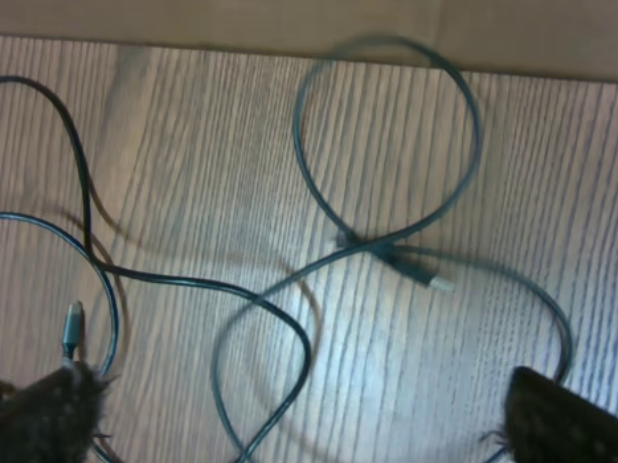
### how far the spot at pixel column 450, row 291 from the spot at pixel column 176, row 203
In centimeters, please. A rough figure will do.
19 cm.

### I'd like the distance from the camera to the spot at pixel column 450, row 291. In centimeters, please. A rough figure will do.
27 cm.

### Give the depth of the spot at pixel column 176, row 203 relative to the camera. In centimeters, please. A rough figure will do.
30 cm.

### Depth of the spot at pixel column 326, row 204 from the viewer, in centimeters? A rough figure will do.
28 cm.

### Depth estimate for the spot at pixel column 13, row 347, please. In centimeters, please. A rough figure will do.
33 cm.

